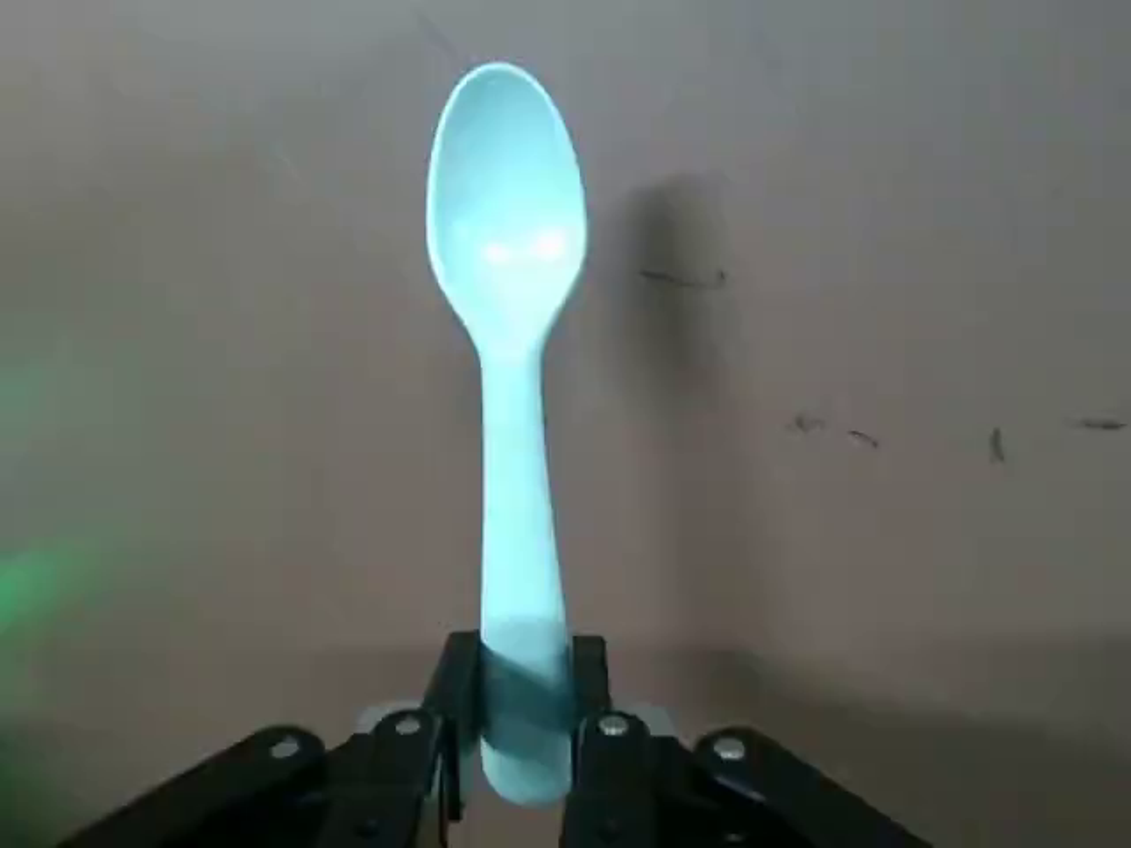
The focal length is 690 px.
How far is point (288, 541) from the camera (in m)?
0.26
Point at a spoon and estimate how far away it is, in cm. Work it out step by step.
Position in the image: (504, 175)
Edges: (506, 64), (506, 797)
Apparent span = 797 - 64 = 733 px
Actual span ≈ 14.0 cm
Depth = focal length × actual span / apparent span = 690 × 14.0 / 733 = 13.2 cm
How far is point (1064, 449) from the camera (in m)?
0.15
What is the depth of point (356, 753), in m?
0.10
